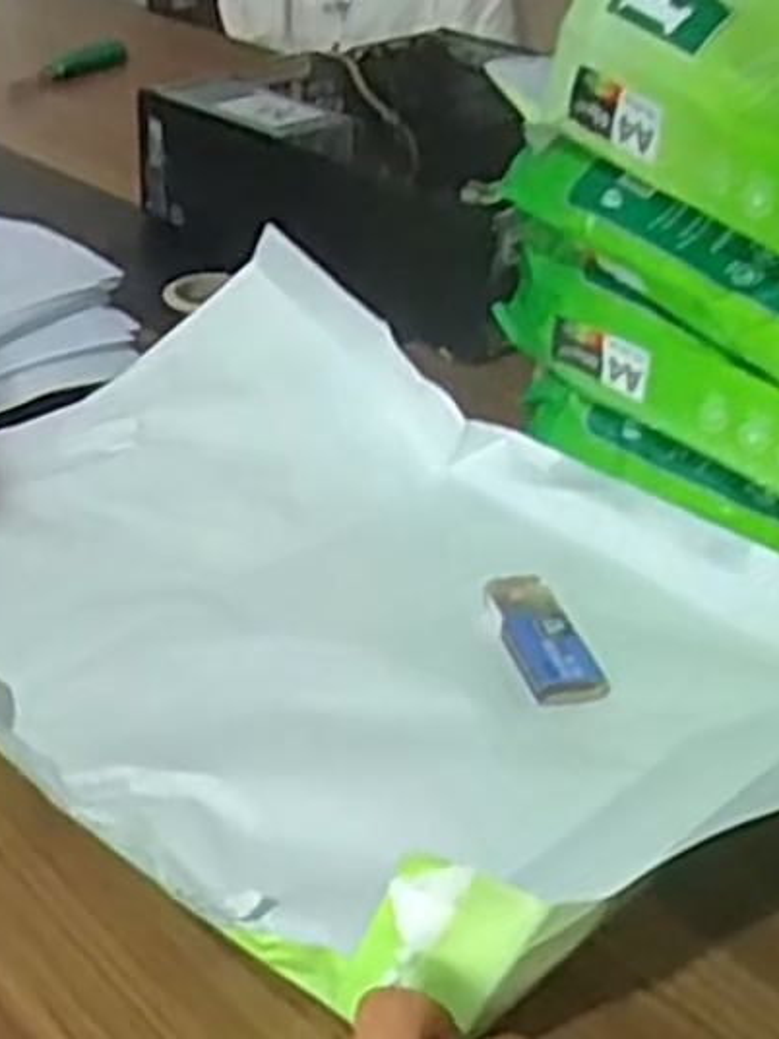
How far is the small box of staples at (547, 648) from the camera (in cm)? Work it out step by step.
Opposite edges: (504, 576), (578, 703)
Physical size ≈ 6.6 cm
Apparent size = sqrt((578 - 504)^2 + (703 - 576)^2) = 147 px
Focal length ≈ 1370 px
Depth = focal length * physical size / apparent size = 1370 * 6.6 / 147 = 61.5 cm
